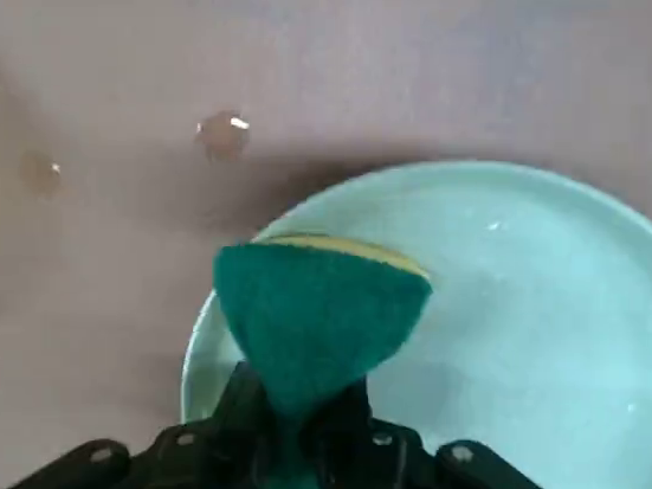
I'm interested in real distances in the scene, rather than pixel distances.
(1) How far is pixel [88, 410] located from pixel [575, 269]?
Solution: Roughly 19.7 cm.
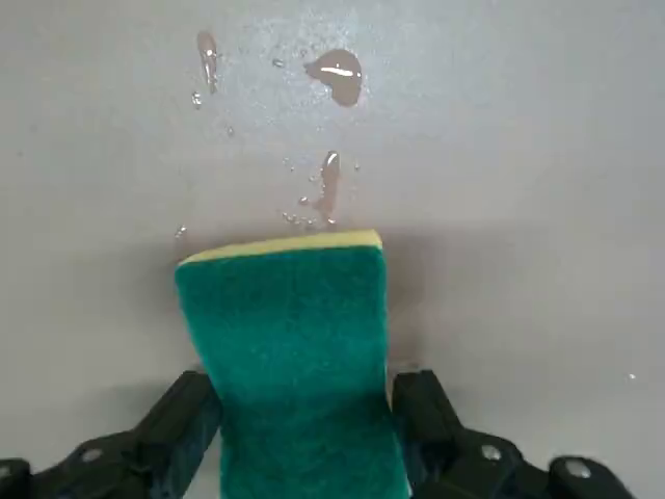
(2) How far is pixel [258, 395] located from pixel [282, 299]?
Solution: Roughly 3.5 cm.
